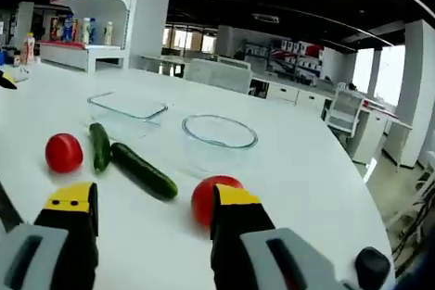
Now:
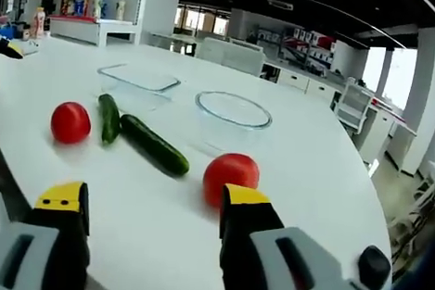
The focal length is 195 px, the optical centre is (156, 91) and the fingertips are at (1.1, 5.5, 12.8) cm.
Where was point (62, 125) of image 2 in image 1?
[56, 156]
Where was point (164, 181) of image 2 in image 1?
[155, 205]
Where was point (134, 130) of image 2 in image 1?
[125, 157]
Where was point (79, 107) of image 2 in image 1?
[71, 137]
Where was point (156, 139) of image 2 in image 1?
[145, 165]
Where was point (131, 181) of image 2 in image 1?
[123, 206]
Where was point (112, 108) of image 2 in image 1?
[103, 138]
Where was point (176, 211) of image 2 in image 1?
[167, 233]
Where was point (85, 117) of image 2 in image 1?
[77, 147]
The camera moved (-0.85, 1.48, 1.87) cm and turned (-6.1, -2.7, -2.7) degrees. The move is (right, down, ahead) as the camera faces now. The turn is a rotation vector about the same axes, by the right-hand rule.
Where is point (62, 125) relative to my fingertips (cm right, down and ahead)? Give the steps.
Same point in image 1: (56, 156)
Lens distortion: too large to triangulate
Depth ~ 26.6 cm
Right of the camera ~ -14.1 cm
Down from the camera ~ 5.1 cm
From the fingertips = (right, down, depth) - fingertips = (-14.1, 5.1, 26.6) - (1.1, 5.5, 12.8) = (-15.2, -0.4, 13.8) cm
Would the fingertips close on that exact spot? no
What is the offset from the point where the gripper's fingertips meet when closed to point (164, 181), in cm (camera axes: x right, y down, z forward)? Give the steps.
Same point in image 1: (155, 205)
Lens distortion: too large to triangulate
Depth ~ 24.8 cm
Right of the camera ~ 1.1 cm
Down from the camera ~ 12.4 cm
From the fingertips = (right, down, depth) - fingertips = (1.1, 12.4, 24.8) - (1.1, 5.5, 12.8) = (0.0, 6.9, 12.0) cm
Would the fingertips close on that exact spot? no
